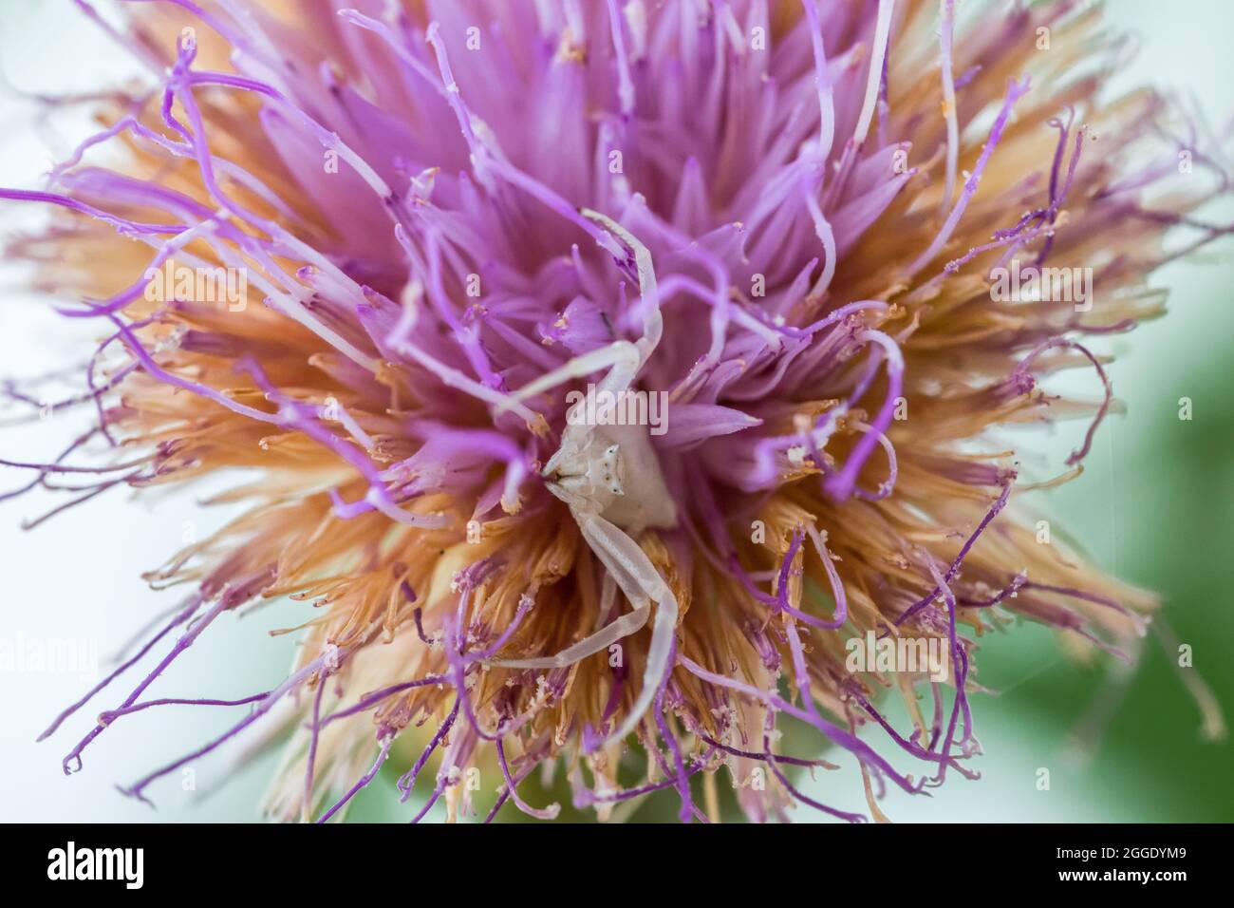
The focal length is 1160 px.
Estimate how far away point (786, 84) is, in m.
0.047
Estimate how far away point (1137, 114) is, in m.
0.054
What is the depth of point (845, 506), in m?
0.047
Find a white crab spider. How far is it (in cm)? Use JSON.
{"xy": [613, 494], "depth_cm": 4.3}
